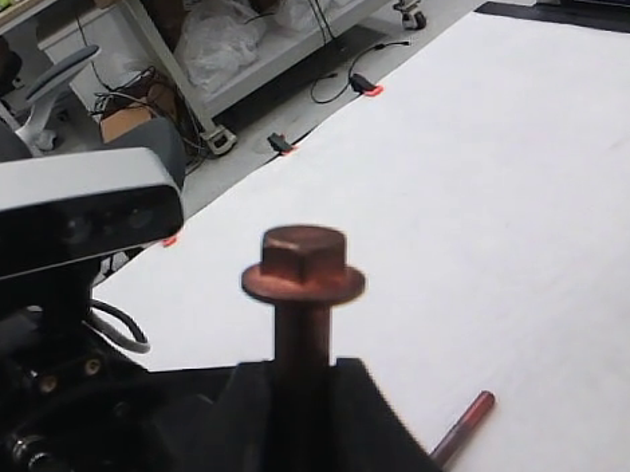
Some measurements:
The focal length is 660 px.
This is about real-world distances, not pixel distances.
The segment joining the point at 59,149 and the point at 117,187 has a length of 3001 mm.
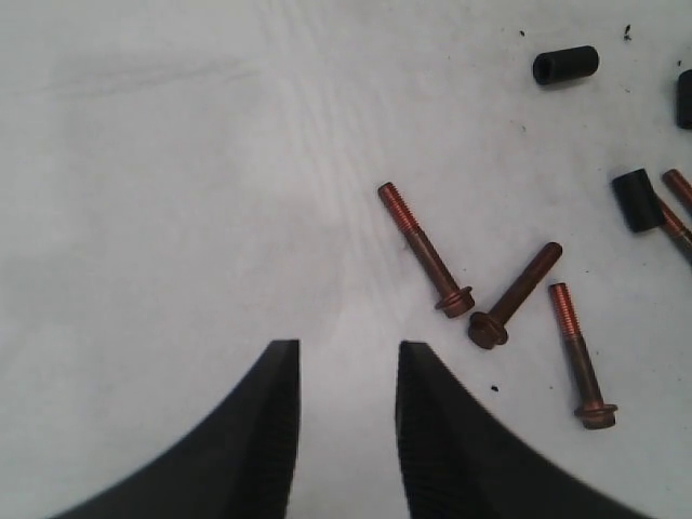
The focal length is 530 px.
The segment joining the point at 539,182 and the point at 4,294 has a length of 260 mm.
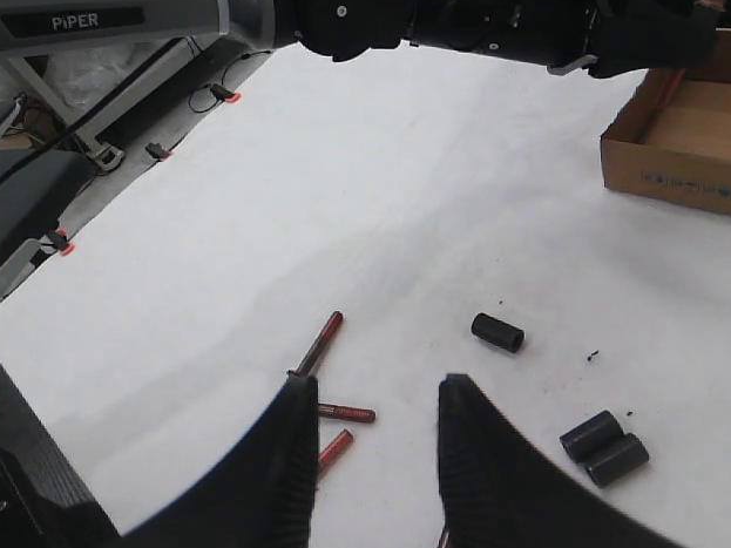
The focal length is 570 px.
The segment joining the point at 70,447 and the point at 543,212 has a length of 455 mm.
